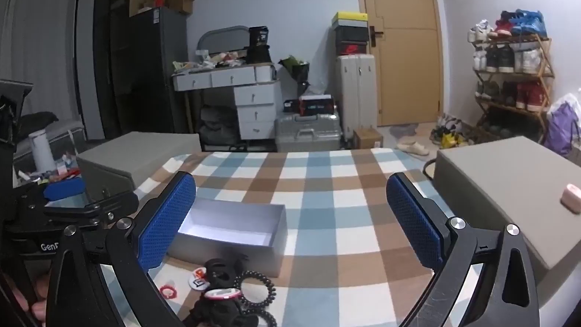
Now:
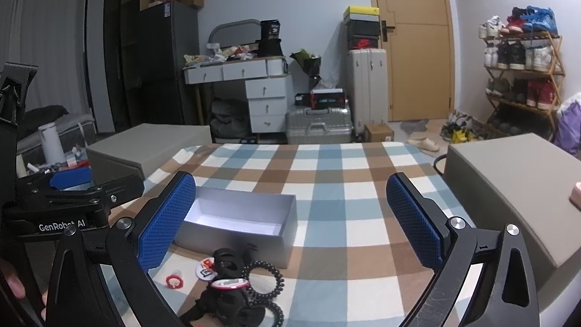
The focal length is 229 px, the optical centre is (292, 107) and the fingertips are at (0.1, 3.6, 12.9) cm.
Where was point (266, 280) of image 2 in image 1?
[258, 289]
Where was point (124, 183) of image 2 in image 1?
[120, 199]
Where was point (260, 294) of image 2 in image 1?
[253, 304]
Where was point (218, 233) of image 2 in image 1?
[209, 243]
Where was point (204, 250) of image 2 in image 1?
[197, 261]
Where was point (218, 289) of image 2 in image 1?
[211, 299]
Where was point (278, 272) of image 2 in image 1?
[270, 281]
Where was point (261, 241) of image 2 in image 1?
[251, 251]
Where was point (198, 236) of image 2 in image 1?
[190, 246]
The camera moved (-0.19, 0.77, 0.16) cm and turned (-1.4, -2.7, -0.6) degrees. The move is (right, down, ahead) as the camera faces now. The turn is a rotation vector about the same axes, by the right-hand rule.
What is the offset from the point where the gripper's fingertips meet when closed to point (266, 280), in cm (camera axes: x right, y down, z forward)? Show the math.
Same point in image 1: (258, 289)
Lens distortion: too large to triangulate
Estimated depth ≈ 22.6 cm
Right of the camera ≈ -3.2 cm
Down from the camera ≈ 21.8 cm
From the fingertips = (right, down, depth) - fingertips = (-3.2, 21.8, 22.6) - (0.1, 3.6, 12.9) = (-3.3, 18.2, 9.7) cm
Between the fingers? no
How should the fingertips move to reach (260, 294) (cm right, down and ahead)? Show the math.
Same point in image 1: (253, 304)
Lens distortion: too large to triangulate
Estimated depth ≈ 19.1 cm
Right of the camera ≈ -3.6 cm
Down from the camera ≈ 21.1 cm
From the fingertips = (right, down, depth) - fingertips = (-3.6, 21.1, 19.1) - (0.1, 3.6, 12.9) = (-3.7, 17.5, 6.2) cm
Between the fingers? no
